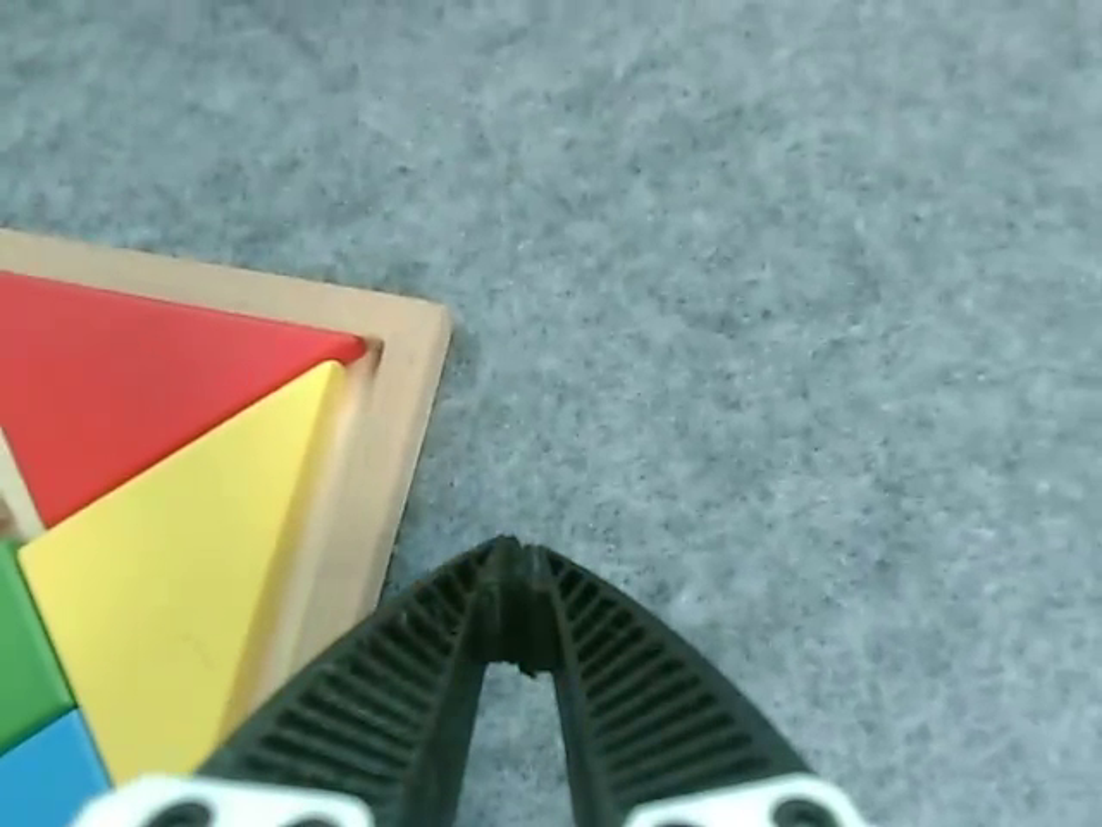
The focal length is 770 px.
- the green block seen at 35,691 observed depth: 135mm
